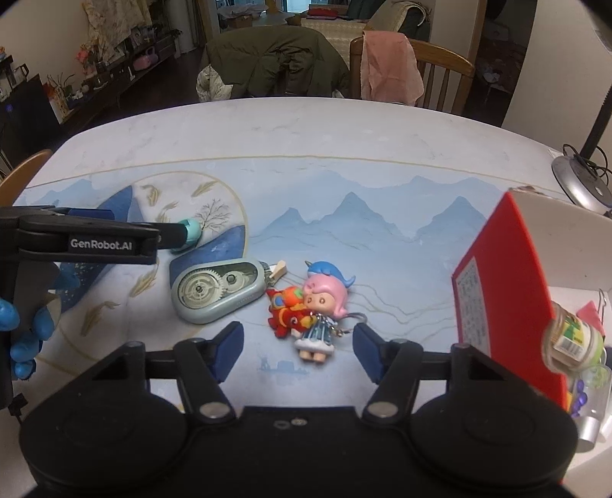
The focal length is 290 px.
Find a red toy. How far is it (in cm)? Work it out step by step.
Position in the image: (290, 313)
Edges: (283, 290), (294, 329)
Apparent span = sqrt((294 - 283)^2 + (329 - 290)^2) = 41 px
Physical span ≈ 2.9 cm
Depth = focal length * physical span / apparent span = 290 * 2.9 / 41 = 20.5 cm
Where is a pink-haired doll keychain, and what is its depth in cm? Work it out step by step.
Position in the image: (326, 287)
Edges: (325, 359), (339, 270)
Apparent span = sqrt((339 - 325)^2 + (359 - 270)^2) = 90 px
Physical span ≈ 6.7 cm
Depth = focal length * physical span / apparent span = 290 * 6.7 / 90 = 21.6 cm
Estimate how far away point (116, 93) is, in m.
2.151
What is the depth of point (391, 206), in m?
0.285
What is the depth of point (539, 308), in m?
0.108
